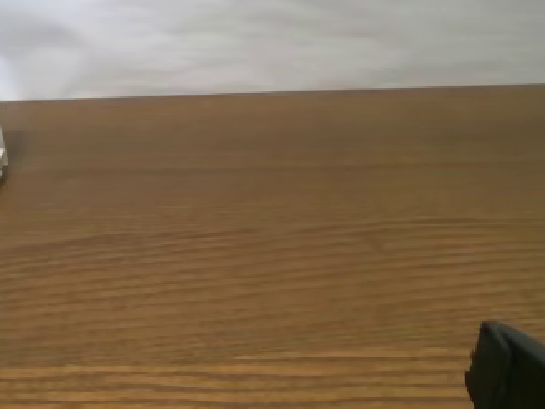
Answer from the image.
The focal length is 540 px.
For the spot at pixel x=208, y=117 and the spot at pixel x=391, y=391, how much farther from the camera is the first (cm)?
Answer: 27.1 centimetres
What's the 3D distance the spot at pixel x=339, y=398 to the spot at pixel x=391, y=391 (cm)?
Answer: 2.8 centimetres
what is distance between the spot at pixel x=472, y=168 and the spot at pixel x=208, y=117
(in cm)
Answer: 26.0 centimetres
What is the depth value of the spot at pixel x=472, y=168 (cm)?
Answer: 50.4 centimetres
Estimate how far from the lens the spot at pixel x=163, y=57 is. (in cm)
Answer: 58.9 centimetres
